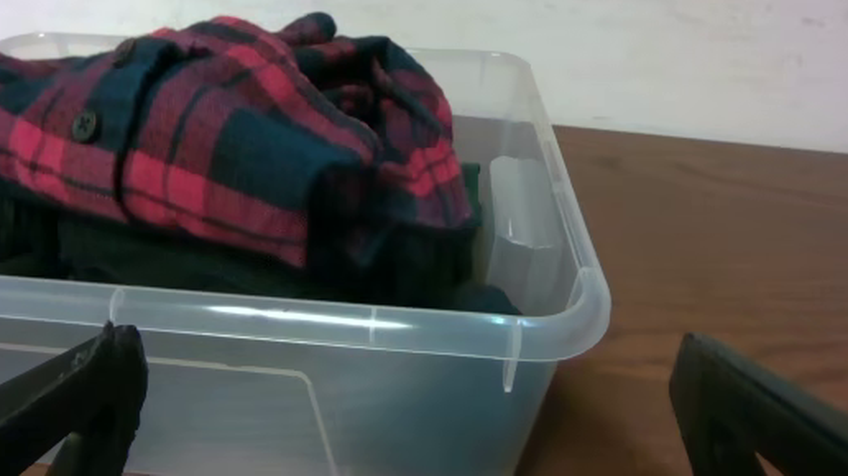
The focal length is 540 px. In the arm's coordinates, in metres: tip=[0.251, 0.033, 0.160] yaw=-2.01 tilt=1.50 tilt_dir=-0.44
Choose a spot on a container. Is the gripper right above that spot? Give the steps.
Container: pixel (331, 388)
Going straight down, the gripper lands: below the picture
Offset right in the picture ≈ -0.028 m
Offset up in the picture ≈ 0.063 m
Picture right, in the arm's axes = (cos(yaw), sin(yaw)) = (cos(-2.01), sin(-2.01)) = (-0.425, -0.905)
Picture up, in the arm's axes = (-sin(yaw), cos(yaw)) = (0.905, -0.425)
Move = offset right × picture right + offset up × picture up = -0.028 × (-0.425, -0.905) + 0.063 × (0.905, -0.425) = (0.069, -0.001) m
New position = tip + move = (0.251, 0.033) + (0.069, -0.001) = (0.320, 0.032) m
Distance to move = √(0.069² + (-0.001)²) = 0.069 m
Lined up (within 0.02 m)? 0.069 ≥ 0.02, so no
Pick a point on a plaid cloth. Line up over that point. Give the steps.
Plaid cloth: pixel (232, 133)
Going straight down, the gripper lands: below the picture
Offset right in the picture ≈ -0.053 m
Offset up in the picture ≈ 0.083 m
Picture right, in the arm's axes = (cos(yaw), sin(yaw)) = (cos(-2.01), sin(-2.01)) = (-0.425, -0.905)
Picture up, in the arm's axes = (-sin(yaw), cos(yaw)) = (0.905, -0.425)
Move = offset right × picture right + offset up × picture up = -0.053 × (-0.425, -0.905) + 0.083 × (0.905, -0.425) = (0.098, 0.013) m
New position = tip + move = (0.251, 0.033) + (0.098, 0.013) = (0.349, 0.046) m
Distance to move = √(0.098² + 0.013²) = 0.099 m
Lined up before the move (within 0.02 m)? 0.099 ≥ 0.02, so no
